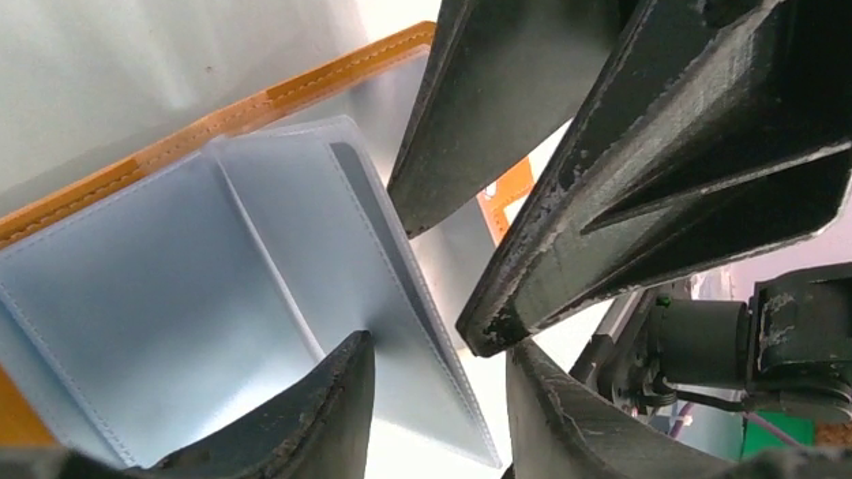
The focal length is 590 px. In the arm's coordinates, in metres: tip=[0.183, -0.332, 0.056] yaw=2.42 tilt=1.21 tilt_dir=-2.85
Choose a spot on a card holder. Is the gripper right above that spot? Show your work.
Card holder: pixel (154, 313)
Going straight down, the gripper lands at: (303, 336)
Error right in the picture ≈ -0.051 m
Error up in the picture ≈ 0.008 m
Picture right, in the arm's axes = (cos(yaw), sin(yaw)) = (cos(2.42), sin(2.42)) = (-0.751, 0.661)
Picture up, in the arm's axes = (-sin(yaw), cos(yaw)) = (-0.661, -0.751)
Move = error right × picture right + error up × picture up = -0.051 × (-0.751, 0.661) + 0.008 × (-0.661, -0.751) = (0.033, -0.040) m
New position = tip + move = (0.183, -0.332) + (0.033, -0.040) = (0.216, -0.372) m
Length of the move = √(0.033² + (-0.040)²) = 0.052 m
Lined up (within 0.02 m)? 0.052 ≥ 0.02, so no
